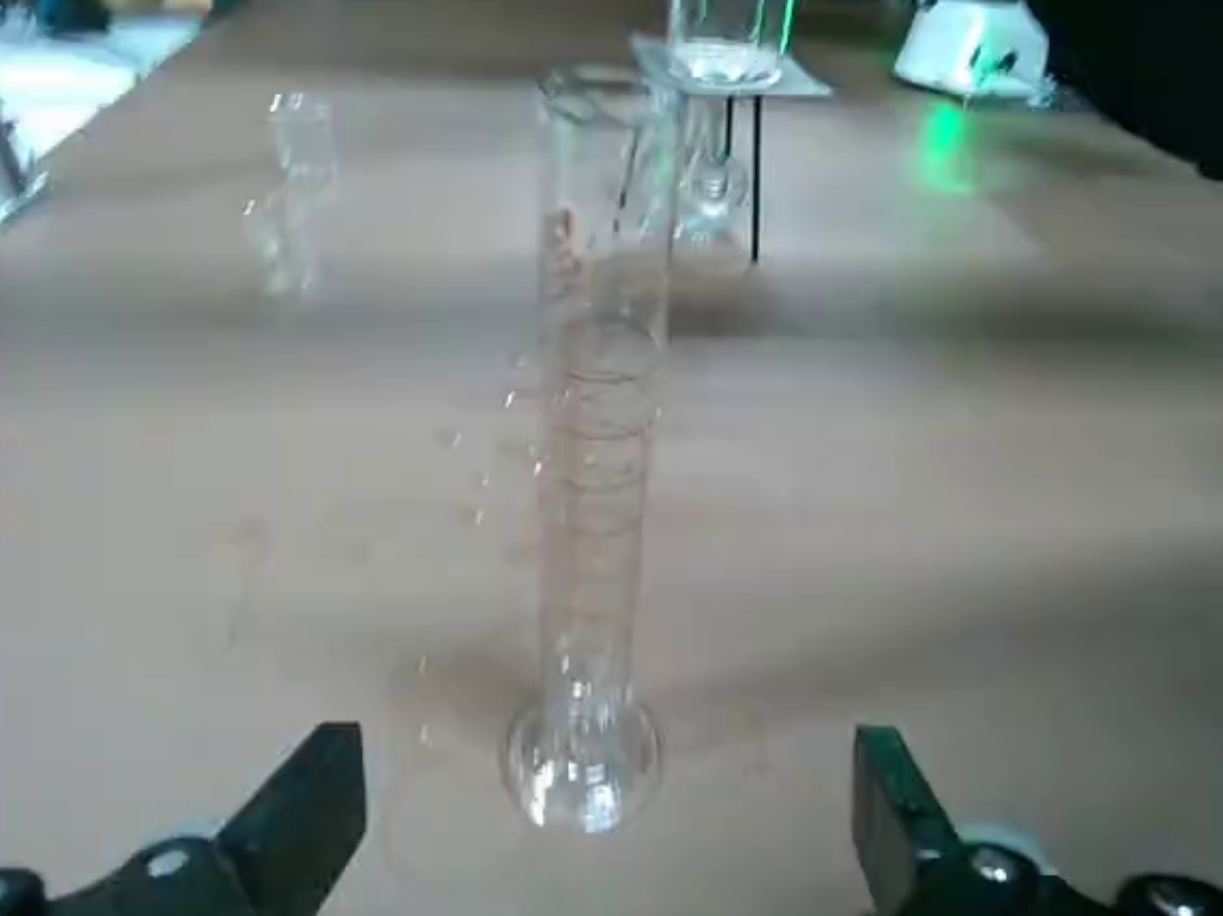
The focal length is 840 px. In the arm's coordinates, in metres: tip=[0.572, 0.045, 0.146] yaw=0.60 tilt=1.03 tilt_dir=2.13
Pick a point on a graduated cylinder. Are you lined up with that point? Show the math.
Graduated cylinder: at (595, 496)
Spot straight below the gripper: below the picture
Error right in the picture: about -0.011 m
Error up in the picture: about 0.112 m
Picture right, in the arm's axes = (cos(yaw), sin(yaw)) = (cos(0.60), sin(0.60)) = (0.825, 0.565)
Picture up, in the arm's axes = (-sin(yaw), cos(yaw)) = (-0.565, 0.825)
Move = error right * picture right + error up * picture up = -0.011 * (0.825, 0.565) + 0.112 * (-0.565, 0.825) = (-0.072, 0.086) m
Goal = tip + move = (0.572, 0.045) + (-0.072, 0.086) = (0.500, 0.131) m
Distance to move = sqrt((-0.072)^2 + 0.086^2) = 0.112 m
Lined up (within 0.02 m)? 0.112 >= 0.02, so no
